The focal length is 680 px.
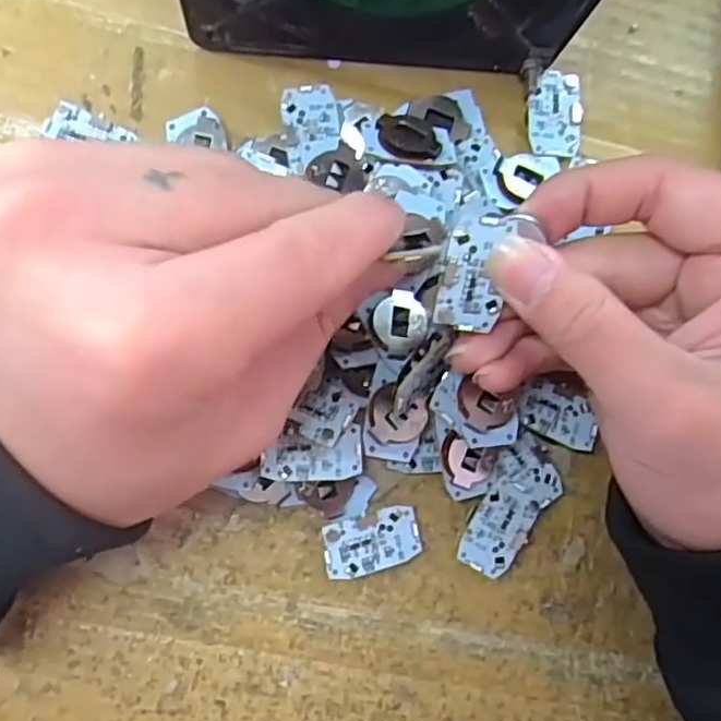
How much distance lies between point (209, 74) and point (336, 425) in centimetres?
12.1

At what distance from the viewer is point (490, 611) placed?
0.21 m

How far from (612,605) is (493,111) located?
0.17 meters

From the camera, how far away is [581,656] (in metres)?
0.22

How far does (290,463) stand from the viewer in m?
0.20

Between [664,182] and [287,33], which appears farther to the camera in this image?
[287,33]

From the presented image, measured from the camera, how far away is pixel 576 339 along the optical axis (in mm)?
162

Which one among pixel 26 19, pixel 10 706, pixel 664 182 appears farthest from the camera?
pixel 26 19

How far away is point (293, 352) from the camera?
16.0 centimetres

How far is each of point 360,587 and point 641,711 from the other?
0.10 meters

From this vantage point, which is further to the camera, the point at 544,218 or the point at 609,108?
the point at 609,108

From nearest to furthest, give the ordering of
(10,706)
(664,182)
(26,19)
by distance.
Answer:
1. (664,182)
2. (10,706)
3. (26,19)

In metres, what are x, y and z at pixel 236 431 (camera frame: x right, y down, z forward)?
(-0.028, 0.016, 0.153)

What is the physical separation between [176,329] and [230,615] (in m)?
0.12

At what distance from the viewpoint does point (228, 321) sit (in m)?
0.12

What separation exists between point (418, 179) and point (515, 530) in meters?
0.11

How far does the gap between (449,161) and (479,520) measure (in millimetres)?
112

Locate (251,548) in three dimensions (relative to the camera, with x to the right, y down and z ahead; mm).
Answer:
(-34, 58, 208)

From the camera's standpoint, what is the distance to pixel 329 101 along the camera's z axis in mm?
215

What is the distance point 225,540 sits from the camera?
0.680 feet

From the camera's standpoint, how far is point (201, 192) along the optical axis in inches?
5.02

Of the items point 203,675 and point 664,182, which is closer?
point 664,182

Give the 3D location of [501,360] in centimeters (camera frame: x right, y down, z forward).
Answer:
(3.8, 0.0, 18.2)
